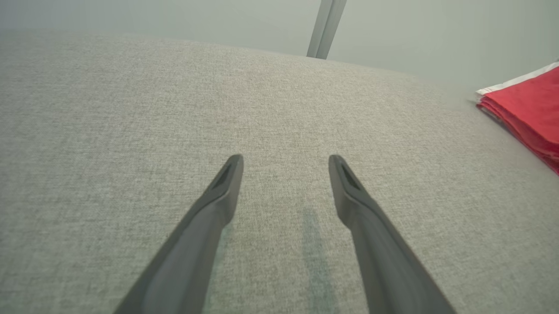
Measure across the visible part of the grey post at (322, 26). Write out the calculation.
Actual span ~ 6.6 cm
Edge pixels: (314, 24), (336, 31)
Span in the image = sqrt((336 - 314)**2 + (31 - 24)**2) = 23 px
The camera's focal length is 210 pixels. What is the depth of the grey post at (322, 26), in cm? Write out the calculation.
Distance = focal length * actual span / span in the image = 210 * 6.6 / 23 = 60.3 cm
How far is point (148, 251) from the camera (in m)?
0.09
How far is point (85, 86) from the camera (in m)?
0.15
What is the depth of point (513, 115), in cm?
25.8
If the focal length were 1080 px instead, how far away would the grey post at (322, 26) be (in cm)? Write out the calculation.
Distance = focal length * actual span / span in the image = 1080 * 6.6 / 23 = 309.9 cm
